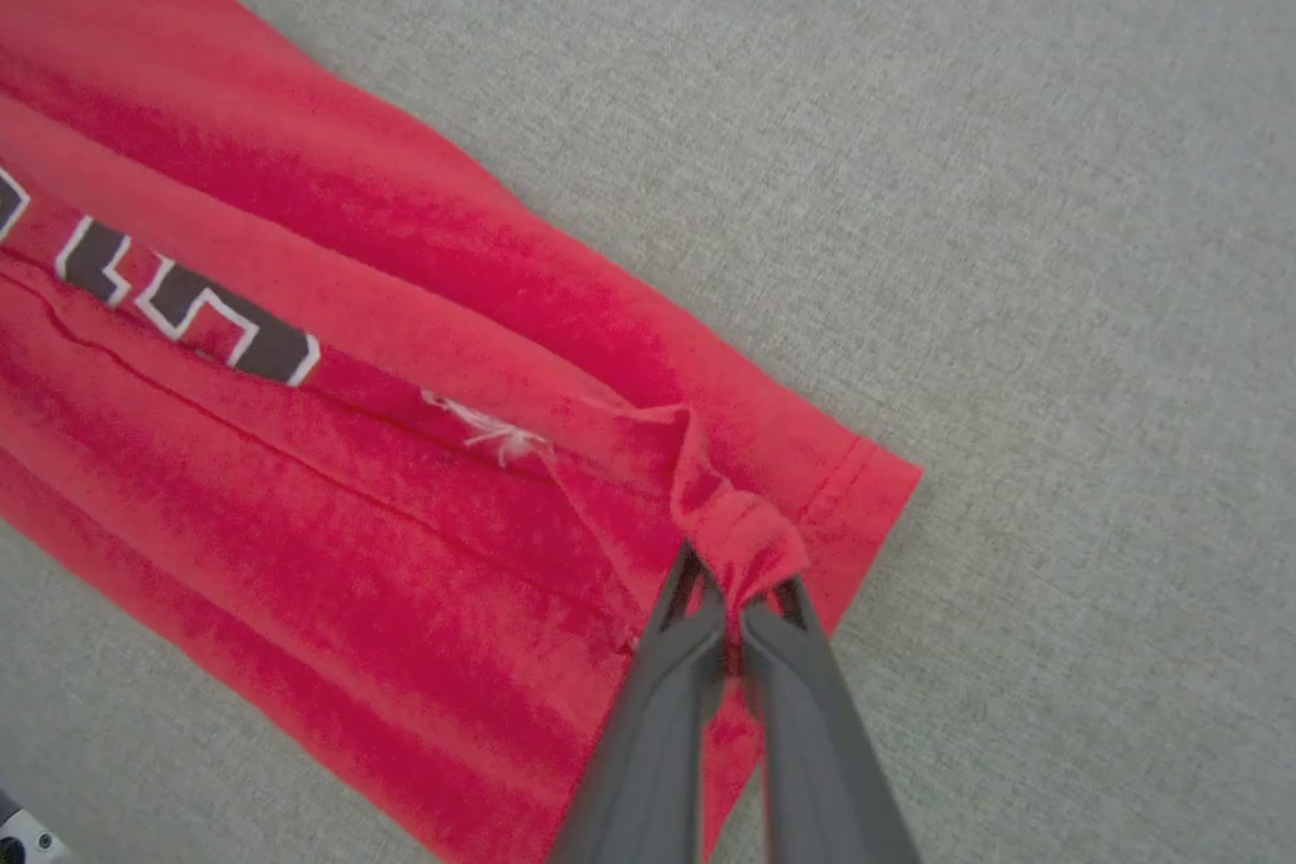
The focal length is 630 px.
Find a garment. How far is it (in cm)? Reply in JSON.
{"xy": [346, 420], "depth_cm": 15.2}
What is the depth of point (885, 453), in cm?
15.3
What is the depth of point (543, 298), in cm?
15.4
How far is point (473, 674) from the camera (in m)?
0.143
